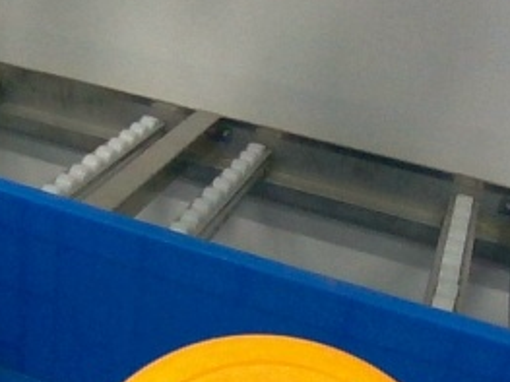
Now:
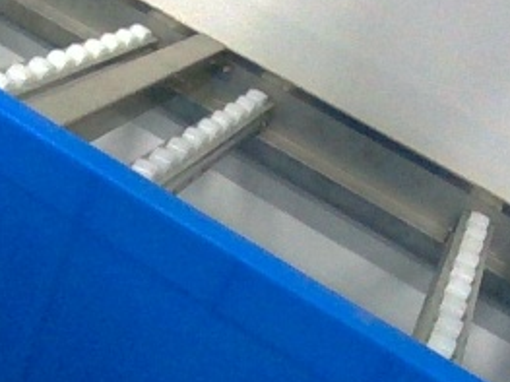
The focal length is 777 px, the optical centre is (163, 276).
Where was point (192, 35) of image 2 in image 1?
[192, 113]
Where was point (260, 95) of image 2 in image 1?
[258, 147]
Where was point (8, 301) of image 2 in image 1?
[108, 335]
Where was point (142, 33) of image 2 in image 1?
[151, 122]
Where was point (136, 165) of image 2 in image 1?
[172, 226]
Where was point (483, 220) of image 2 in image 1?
[467, 199]
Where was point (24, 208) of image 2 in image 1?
[105, 271]
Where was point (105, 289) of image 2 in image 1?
[168, 309]
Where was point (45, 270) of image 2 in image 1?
[127, 307]
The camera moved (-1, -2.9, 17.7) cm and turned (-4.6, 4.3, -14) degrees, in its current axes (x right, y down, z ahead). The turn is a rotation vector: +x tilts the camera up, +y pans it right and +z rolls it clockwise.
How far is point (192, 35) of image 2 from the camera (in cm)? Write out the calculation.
Same point in image 1: (192, 113)
Lens distortion: small
With the camera's turn undone = (192, 113) rotated by (4.6, -4.3, 14) degrees = (181, 53)
Disparity in y = 53 − 35 = 18 px
Pixels from centre = 53 − 276 = -223 px
Depth = (focal length × move down − pixels from centre × move ahead) ÷ disparity = (777 × (-2.9) − (-223) × 17.7) ÷ 18 = (-2253.3 − (-3947.1)) ÷ 18 = 1693.8 ÷ 18 = 94.1 cm
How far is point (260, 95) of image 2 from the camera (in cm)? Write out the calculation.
Same point in image 1: (258, 147)
Lens distortion: small
With the camera's turn undone = (258, 147) rotated by (4.6, -4.3, 14) degrees = (237, 104)
Disparity in x = 237 − 260 = -23 px
Pixels from centre = 237 − 163 = 74 px
Depth = (focal length × move right − pixels from centre × move ahead) ÷ disparity = (777 × (-1) − 74 × 17.7) ÷ (-23) = (-777 − 1309.8) ÷ (-23) = -2086.8 ÷ (-23) = 90.7 cm
